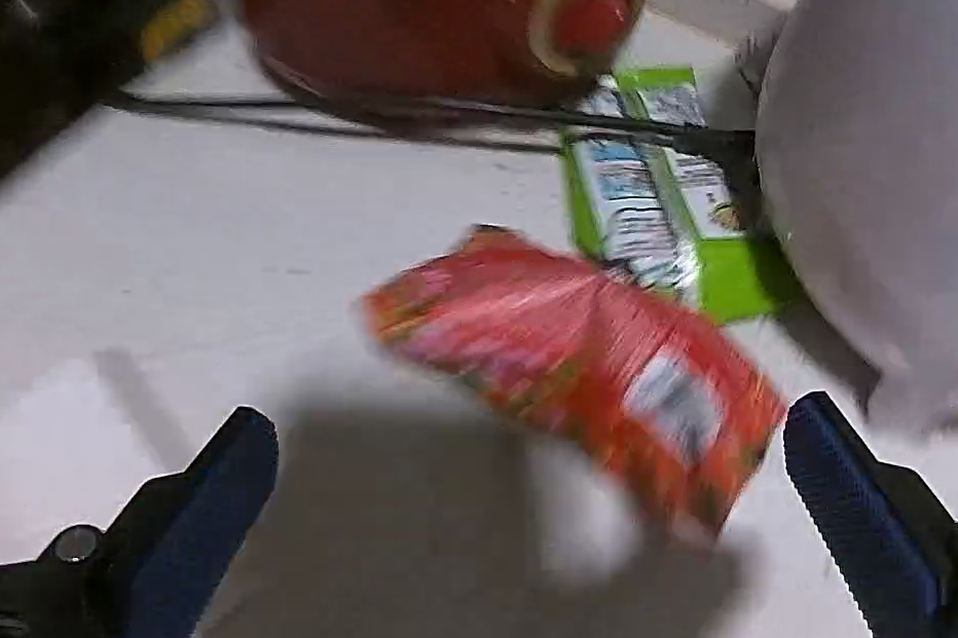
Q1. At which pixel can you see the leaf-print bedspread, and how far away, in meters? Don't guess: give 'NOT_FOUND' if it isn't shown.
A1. NOT_FOUND

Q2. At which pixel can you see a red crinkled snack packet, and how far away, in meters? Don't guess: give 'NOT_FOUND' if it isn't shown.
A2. (578, 374), 0.175 metres

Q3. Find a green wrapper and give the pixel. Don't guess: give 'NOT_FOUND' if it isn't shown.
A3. (655, 194)

